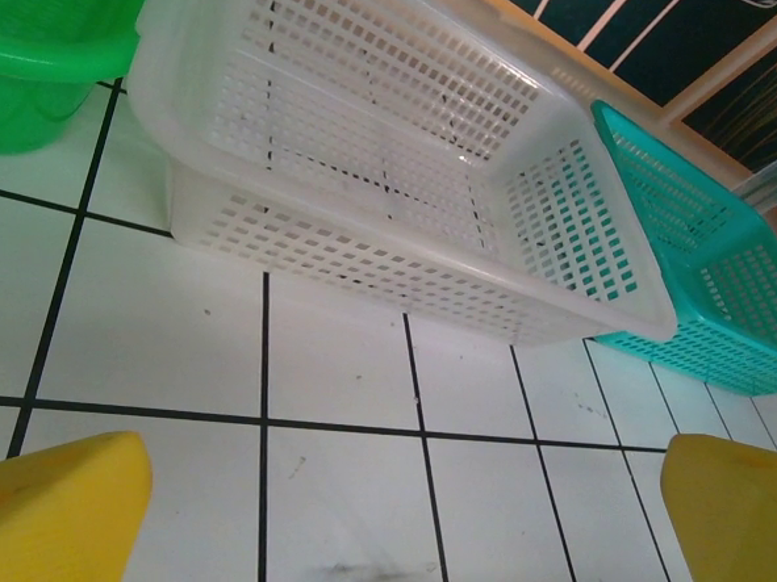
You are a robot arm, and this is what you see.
Estimate the distance from the camera to the white basket near x=363, y=149.
A) 21.3cm
B) 42.3cm
B
The green basket near x=59, y=11: left or right of the hand?
A) left
B) right
A
In the picture from the camera on the wrist, what's the up/down difference between the green basket near x=59, y=11 and the gripper's direction line?
A) down: 7.4cm
B) up: 7.4cm
B
How far forward must the end effector still travel before its fingertips come level with the green basket near x=59, y=11?
A) 67.7cm
B) 29.0cm
C) 103.3cm
D) 44.3cm
B
How far left or right of the fingertips is the white basket near x=363, y=149?
A) right: 3.1cm
B) left: 3.1cm
B
